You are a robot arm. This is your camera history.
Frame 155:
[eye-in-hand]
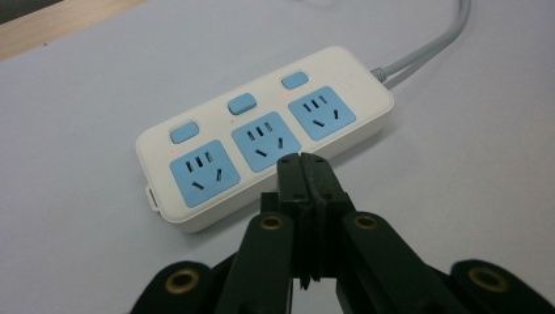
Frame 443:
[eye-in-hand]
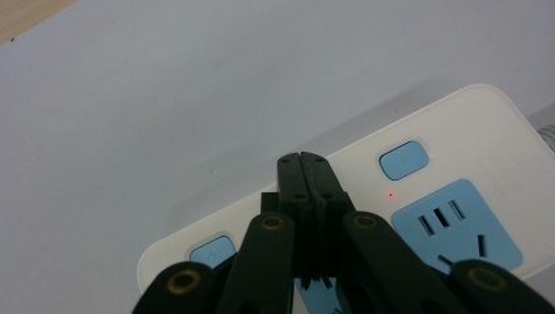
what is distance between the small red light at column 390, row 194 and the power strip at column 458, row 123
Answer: ~41 mm.
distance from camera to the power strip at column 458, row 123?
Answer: ~113 mm.
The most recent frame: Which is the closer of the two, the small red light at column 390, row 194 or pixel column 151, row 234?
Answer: The small red light at column 390, row 194.
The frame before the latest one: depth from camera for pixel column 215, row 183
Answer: ~167 mm.
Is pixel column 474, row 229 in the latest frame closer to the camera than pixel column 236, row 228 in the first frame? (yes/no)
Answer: Yes.
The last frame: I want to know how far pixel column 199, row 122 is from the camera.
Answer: ~159 mm.
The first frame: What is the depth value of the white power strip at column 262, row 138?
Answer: ~181 mm.
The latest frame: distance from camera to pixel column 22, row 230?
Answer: ~154 mm.
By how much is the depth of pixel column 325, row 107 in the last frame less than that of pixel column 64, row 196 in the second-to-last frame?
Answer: 45 mm.
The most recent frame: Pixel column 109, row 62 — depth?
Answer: ~176 mm.
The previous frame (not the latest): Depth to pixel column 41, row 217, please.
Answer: ~191 mm.
